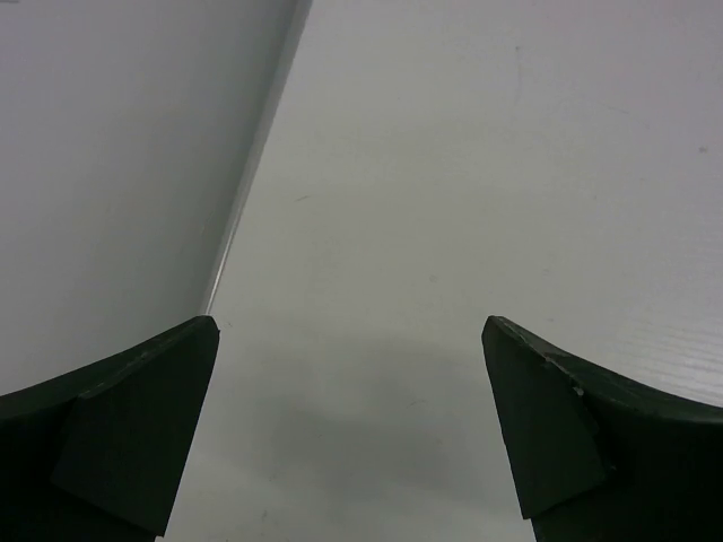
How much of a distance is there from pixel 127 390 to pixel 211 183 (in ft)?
1.160

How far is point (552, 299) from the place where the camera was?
235 mm

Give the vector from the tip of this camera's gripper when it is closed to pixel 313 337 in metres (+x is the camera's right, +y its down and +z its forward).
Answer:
(-0.027, 0.023, 0.137)

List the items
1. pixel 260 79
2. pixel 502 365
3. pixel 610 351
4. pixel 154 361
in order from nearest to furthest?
1. pixel 154 361
2. pixel 502 365
3. pixel 610 351
4. pixel 260 79

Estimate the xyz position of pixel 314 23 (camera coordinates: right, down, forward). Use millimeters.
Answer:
(-42, -213, 366)

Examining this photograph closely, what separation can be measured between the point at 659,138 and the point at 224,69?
364 millimetres

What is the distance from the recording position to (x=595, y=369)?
95 millimetres

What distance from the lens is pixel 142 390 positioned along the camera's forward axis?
0.102 metres

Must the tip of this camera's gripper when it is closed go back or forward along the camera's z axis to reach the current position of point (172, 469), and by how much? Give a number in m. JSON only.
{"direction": "back", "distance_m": 0.033}

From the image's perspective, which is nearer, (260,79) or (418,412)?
(418,412)

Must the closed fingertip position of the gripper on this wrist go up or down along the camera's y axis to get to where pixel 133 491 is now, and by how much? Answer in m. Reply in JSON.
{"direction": "down", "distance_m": 0.032}

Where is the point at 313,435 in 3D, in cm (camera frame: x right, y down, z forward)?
(-3.1, 9.6, 26.8)

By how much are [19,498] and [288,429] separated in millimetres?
217

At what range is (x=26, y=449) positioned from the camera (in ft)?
0.221

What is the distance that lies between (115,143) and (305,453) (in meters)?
0.280

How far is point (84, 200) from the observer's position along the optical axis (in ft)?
1.089

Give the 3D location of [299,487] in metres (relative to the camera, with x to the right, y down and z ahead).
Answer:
(-0.039, 0.126, 0.263)

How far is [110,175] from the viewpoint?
13.66 inches

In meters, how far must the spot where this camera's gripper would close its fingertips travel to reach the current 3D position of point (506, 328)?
0.052

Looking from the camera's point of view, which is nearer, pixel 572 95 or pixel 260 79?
pixel 572 95

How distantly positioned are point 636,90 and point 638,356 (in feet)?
0.487

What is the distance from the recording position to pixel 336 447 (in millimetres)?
260

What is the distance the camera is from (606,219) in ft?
0.769

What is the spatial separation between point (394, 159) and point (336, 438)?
0.599 feet

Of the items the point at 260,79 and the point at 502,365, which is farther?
the point at 260,79

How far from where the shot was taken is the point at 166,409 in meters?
0.113

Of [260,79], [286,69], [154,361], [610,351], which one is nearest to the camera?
[154,361]
